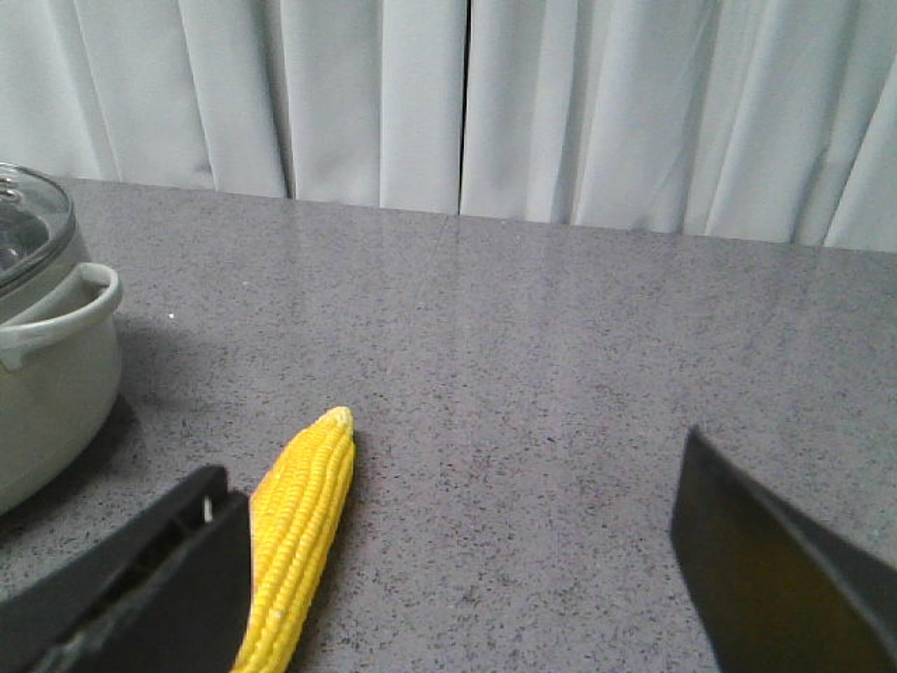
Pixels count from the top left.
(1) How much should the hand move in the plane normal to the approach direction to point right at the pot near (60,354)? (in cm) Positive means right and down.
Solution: (-21.0, 7.7)
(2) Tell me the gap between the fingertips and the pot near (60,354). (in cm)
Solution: 33.1
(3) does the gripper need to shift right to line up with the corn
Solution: No
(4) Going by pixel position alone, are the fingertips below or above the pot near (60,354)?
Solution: Below
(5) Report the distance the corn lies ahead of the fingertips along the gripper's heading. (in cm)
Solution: 19.5
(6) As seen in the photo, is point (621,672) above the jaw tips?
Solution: No
